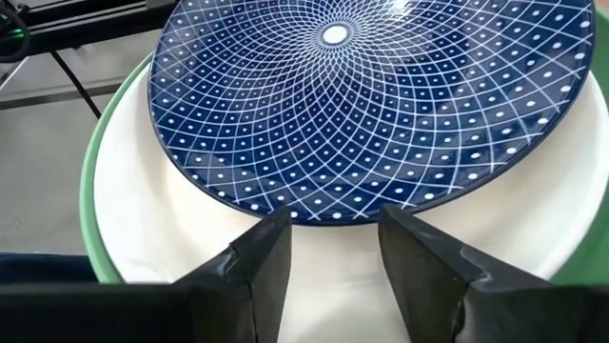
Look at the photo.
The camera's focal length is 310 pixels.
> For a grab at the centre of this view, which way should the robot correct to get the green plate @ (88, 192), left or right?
Left.
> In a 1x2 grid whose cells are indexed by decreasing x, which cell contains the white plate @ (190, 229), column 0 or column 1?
Column 1.
